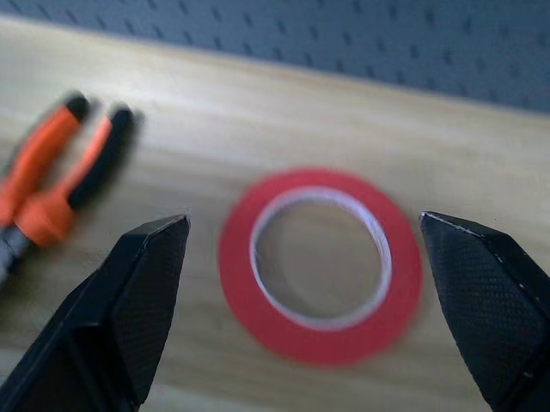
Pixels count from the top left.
distance from camera to the point at (x=340, y=154): 234 mm
d_depth(the point at (x=355, y=216), the point at (x=472, y=233)): 134 mm
camera range to the point at (x=267, y=280): 188 mm
Euclidean distance the point at (x=472, y=229) to the point at (x=355, y=216): 132 mm
dist the point at (x=57, y=106) to the point at (x=329, y=117): 197 mm
farther from camera (the point at (x=472, y=229) vs the point at (x=57, y=106)): The point at (x=57, y=106)
the point at (x=329, y=117) depth: 251 mm
